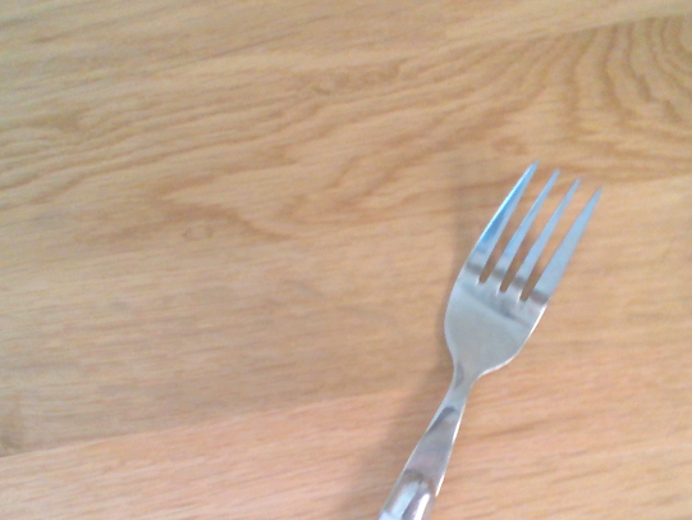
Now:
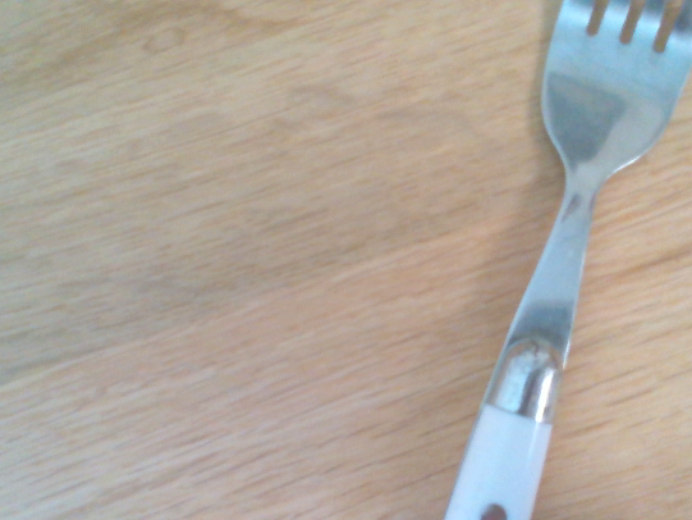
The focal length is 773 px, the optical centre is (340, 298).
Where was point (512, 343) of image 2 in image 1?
[405, 474]
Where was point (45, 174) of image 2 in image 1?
[101, 308]
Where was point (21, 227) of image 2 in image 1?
[79, 342]
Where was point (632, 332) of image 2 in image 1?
[482, 475]
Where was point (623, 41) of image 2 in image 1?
[505, 287]
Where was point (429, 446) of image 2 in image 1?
out of view
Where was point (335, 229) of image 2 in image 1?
[299, 377]
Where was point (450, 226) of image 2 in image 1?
[376, 387]
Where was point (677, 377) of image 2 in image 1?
[505, 507]
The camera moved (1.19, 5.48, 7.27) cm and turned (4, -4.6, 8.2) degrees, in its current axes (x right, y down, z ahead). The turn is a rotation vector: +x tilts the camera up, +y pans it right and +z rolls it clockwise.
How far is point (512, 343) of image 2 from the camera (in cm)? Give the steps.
Match in image 1: (405, 474)
Lens distortion: small
With the camera's turn undone = (405, 474) rotated by (-4, 4.6, -8.2) degrees = (499, 518)
Shift in y = 518 − 343 = 175 px
Pixels from centre = 518 − 298 = 220 px
Depth = (focal length × move down − pixels from centre × move ahead) / shift = (773 × 5.48 − 220 × 7.27) / 175 = (4236.04 − 1599.4) / 175 = 2636.64 / 175 = 15.1 cm
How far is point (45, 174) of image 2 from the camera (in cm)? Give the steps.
Match in image 1: (101, 308)
Lens distortion: small
With the camera's turn undone = (101, 308) rotated by (-4, 4.6, -8.2) degrees = (174, 390)
Shift in y = 390 − 174 = 216 px
Pixels from centre = 390 − 298 = 92 px
Depth = (focal length × move down − pixels from centre × move ahead) / shift = (773 × 5.48 − 92 × 7.27) / 216 = (4236.04 − 668.84) / 216 = 3567.2 / 216 = 16.5 cm
